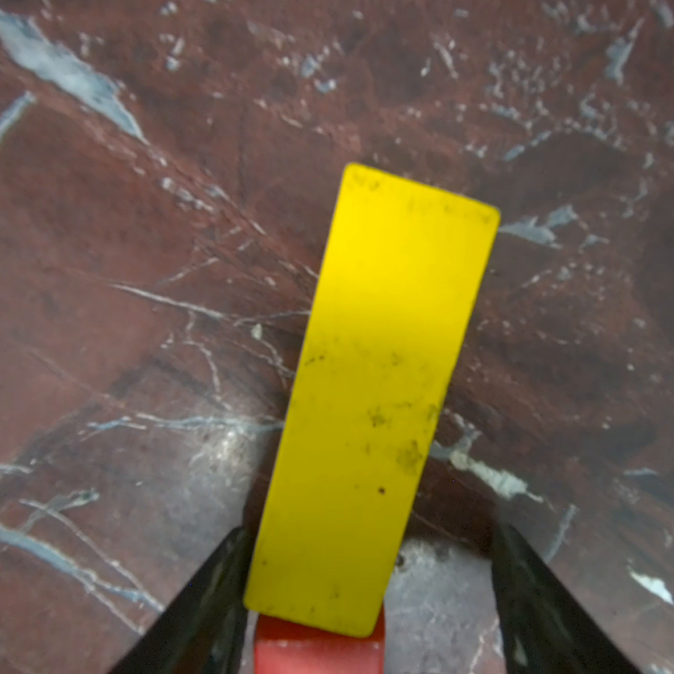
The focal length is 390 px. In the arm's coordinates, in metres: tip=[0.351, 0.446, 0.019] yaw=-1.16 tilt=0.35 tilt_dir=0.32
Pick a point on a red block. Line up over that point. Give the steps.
Red block: at (318, 650)
Where the gripper would land: (374, 545)
Offset right in the picture: about -0.013 m
Offset up in the picture: about -0.016 m
Picture right, in the arm's axes = (cos(yaw), sin(yaw)) = (cos(-1.16), sin(-1.16)) = (0.399, -0.917)
Picture up, in the arm's axes = (-sin(yaw), cos(yaw)) = (0.917, 0.399)
Move = offset right * picture right + offset up * picture up = -0.013 * (0.399, -0.917) + (-0.016) * (0.917, 0.399) = (-0.020, 0.006) m
Goal = tip + move = (0.351, 0.446) + (-0.020, 0.006) = (0.331, 0.452) m
Length of the move = sqrt((-0.020)^2 + 0.006^2) = 0.021 m
Already lined up (within 0.02 m)? 0.021 >= 0.02, so no
